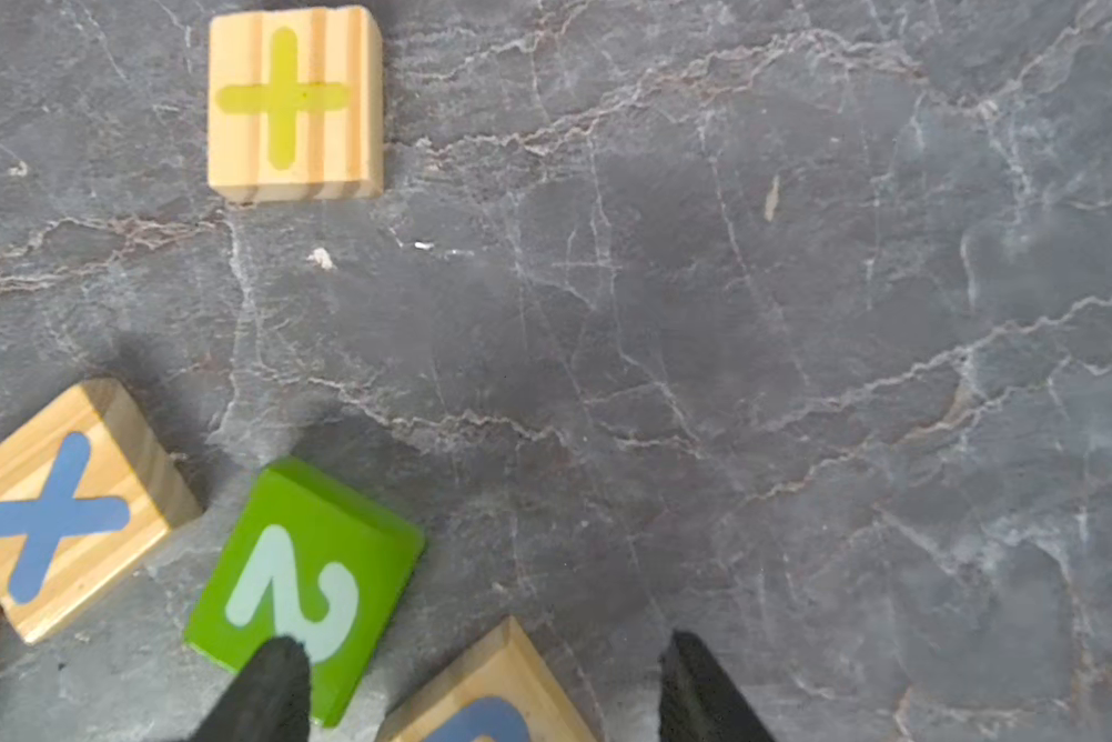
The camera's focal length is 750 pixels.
Is less or more of the plus-sign block at (291,63) found on the photo's right half than on its left half?

Less

Treating the image as a 2D array with row 0 at the bottom, is the green cube at (313,573) in a lower-numbered row than the plus-sign block at (291,63)?

Yes

